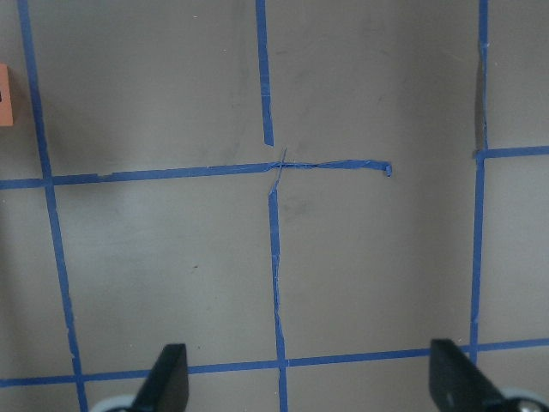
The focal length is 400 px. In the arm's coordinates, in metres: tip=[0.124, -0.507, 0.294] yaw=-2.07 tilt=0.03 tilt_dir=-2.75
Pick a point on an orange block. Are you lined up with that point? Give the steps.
Orange block: pixel (6, 116)
Spot straight below the gripper: (281, 227)
Gap right in the picture ~ -0.286 m
Gap up in the picture ~ 0.126 m
Picture right, in the arm's axes = (cos(yaw), sin(yaw)) = (cos(-2.07), sin(-2.07)) = (-0.479, -0.878)
Picture up, in the arm's axes = (-sin(yaw), cos(yaw)) = (0.878, -0.479)
Move = gap right * picture right + gap up * picture up = -0.286 * (-0.479, -0.878) + 0.126 * (0.878, -0.479) = (0.248, 0.191) m
Goal = tip + move = (0.124, -0.507) + (0.248, 0.191) = (0.372, -0.316) m
Distance to move = sqrt(0.248**2 + 0.191**2) = 0.313 m
Lined up (within 0.02 m)? 0.313 >= 0.02, so no
